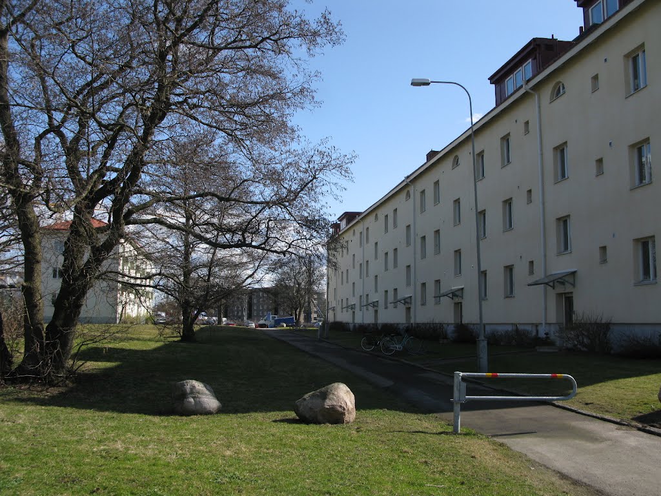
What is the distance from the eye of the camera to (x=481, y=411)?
35.0 ft

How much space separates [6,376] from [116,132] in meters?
5.95

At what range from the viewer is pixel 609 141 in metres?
20.8

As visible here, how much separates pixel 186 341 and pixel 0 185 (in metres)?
19.3

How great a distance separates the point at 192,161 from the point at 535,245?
1834 cm

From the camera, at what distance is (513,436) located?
830cm

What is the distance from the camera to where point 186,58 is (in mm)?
11820

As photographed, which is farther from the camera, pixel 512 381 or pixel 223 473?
pixel 512 381

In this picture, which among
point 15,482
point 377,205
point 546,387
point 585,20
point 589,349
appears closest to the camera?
point 15,482

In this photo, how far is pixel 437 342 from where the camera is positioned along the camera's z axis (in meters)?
32.1

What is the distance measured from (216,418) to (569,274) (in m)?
17.1

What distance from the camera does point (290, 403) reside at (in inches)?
458

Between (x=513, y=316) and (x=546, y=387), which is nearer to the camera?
(x=546, y=387)

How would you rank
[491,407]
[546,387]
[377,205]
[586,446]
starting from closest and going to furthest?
[586,446], [491,407], [546,387], [377,205]

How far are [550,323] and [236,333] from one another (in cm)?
2793

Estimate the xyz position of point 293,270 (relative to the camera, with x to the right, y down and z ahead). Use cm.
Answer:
(-109, 68, 1666)

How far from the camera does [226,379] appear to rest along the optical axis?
1561cm

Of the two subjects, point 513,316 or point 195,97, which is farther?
point 513,316

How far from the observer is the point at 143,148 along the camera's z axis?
11.1 metres

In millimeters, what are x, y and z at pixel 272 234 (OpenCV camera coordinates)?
(-1361, -327, 13305)

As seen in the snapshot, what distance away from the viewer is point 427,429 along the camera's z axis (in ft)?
28.5

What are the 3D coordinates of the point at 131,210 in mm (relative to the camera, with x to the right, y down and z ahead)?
(-4412, -822, 12516)

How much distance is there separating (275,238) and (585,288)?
14.0 m
